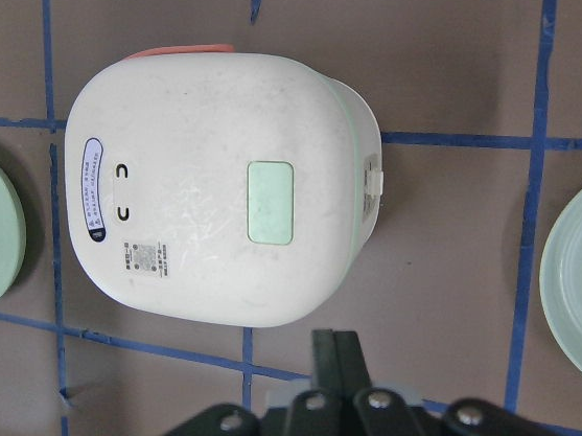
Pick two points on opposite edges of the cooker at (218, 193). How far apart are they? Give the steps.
True size ≈ 16.2 cm
Opposite edges: (199, 321), (240, 54)
Size in the image = √((240 − 199)² + (321 − 54)²) = 270 px
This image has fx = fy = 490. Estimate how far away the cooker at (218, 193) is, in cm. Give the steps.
Distance from the camera = focal length × true size ÷ size in the image = 490 × 16.2 ÷ 270 = 29.4 cm
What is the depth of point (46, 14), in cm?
52.3
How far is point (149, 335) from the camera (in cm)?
53.3
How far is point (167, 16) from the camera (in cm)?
47.6
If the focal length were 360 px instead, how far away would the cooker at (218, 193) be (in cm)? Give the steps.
Distance from the camera = focal length × true size ÷ size in the image = 360 × 16.2 ÷ 270 = 21.6 cm
